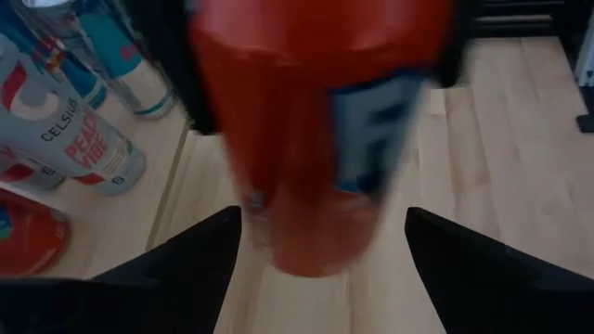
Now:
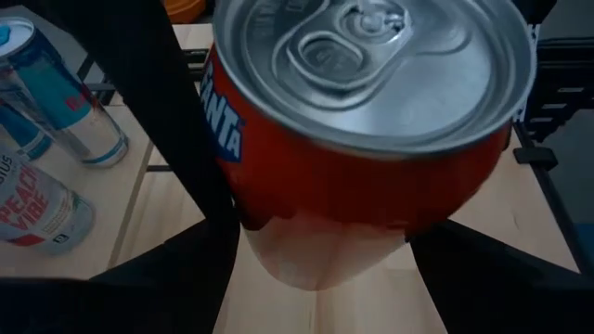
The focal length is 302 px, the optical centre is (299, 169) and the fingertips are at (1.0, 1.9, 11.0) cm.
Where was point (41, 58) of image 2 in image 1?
[98, 6]
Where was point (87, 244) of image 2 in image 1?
[139, 189]
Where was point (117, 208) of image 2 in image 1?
[165, 157]
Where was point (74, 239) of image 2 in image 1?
[129, 182]
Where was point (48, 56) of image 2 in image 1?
[105, 5]
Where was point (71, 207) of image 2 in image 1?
[125, 152]
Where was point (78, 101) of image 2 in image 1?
[130, 52]
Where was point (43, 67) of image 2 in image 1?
[100, 14]
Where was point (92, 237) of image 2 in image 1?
[143, 183]
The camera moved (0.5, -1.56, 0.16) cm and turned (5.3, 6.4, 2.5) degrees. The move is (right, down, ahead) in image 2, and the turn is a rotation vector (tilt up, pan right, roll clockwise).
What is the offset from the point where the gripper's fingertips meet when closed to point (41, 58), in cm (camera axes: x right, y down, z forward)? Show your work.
Same point in image 1: (98, 6)
Lens distortion: small
Without the rotation = (98, 6) rotated by (-5.3, -6.4, -2.5) degrees = (49, 38)
Disparity in y = 38 - 58 = -20 px
Pixels from centre = 38 - 169 = -131 px
Depth = (focal length * move down - pixels from centre * move ahead) / disparity = (302 * (-1.56) - (-131) * 0.16) / (-20) = (-471.12 - (-20.96)) / (-20) = -450.16 / (-20) = 22.5 cm
Right of the camera: about -19.5 cm
Down from the camera: about -8.4 cm
Offset = (right, down, depth) - fingertips = (-19.5, -8.4, 22.5) - (1.0, 1.9, 11.0) = (-20.5, -10.3, 11.5) cm
Would closing now pinch that exact spot? no
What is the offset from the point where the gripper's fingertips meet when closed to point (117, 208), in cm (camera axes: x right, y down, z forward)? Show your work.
Same point in image 1: (165, 157)
Lens distortion: small
Without the rotation = (165, 157) rotated by (-5.3, -6.4, -2.5) degrees = (122, 192)
Disparity in y = 192 - 208 = -16 px
Pixels from centre = 192 - 169 = 23 px
Depth = (focal length * move down - pixels from centre * move ahead) / disparity = (302 * (-1.56) - 23 * 0.16) / (-16) = (-471.12 - 3.68) / (-16) = -474.8 / (-16) = 29.7 cm
Right of the camera: about -18.1 cm
Down from the camera: about 3.8 cm
Offset = (right, down, depth) - fingertips = (-18.1, 3.8, 29.7) - (1.0, 1.9, 11.0) = (-19.1, 1.9, 18.7) cm
Would closing now pinch that exact spot? no
